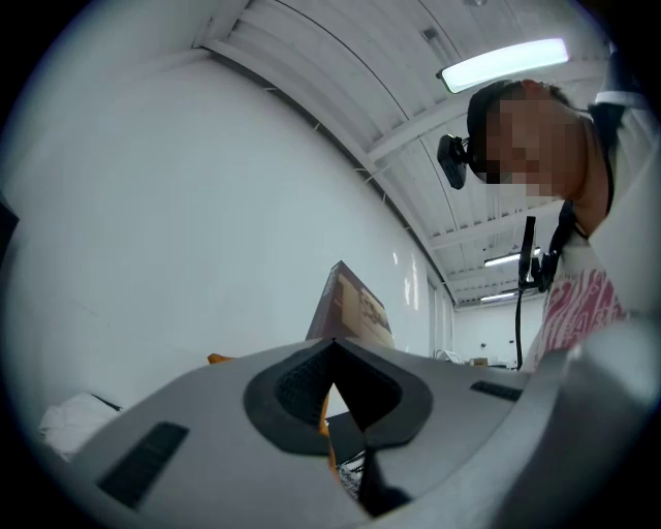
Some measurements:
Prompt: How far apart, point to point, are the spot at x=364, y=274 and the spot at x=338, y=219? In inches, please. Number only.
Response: 17.0

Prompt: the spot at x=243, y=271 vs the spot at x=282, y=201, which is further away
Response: spot at x=282, y=201

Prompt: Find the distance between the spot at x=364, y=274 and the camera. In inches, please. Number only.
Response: 44.0

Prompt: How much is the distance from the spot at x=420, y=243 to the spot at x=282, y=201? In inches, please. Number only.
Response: 98.5

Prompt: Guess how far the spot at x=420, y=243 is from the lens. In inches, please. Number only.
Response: 97.9

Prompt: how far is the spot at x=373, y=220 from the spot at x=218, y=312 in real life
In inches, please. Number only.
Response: 54.1

